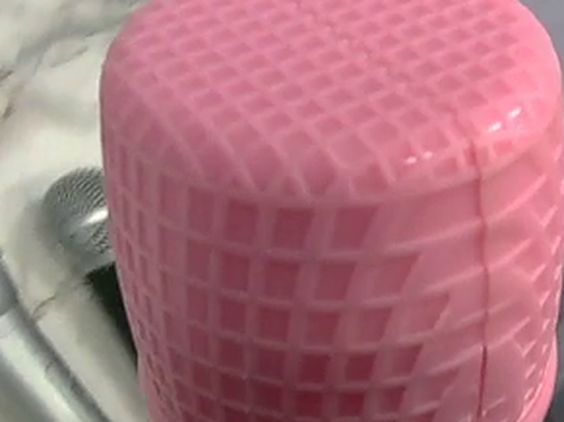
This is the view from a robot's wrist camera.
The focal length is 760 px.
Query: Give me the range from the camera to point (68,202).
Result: Roughly 396 mm
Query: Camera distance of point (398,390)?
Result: Roughly 59 mm
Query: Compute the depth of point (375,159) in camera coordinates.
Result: Roughly 52 mm
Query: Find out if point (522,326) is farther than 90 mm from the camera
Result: Nope
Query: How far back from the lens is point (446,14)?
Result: Roughly 64 mm
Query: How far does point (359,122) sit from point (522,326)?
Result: Roughly 23 mm
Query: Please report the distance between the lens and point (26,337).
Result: Roughly 362 mm
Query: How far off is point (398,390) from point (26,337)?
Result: Roughly 331 mm
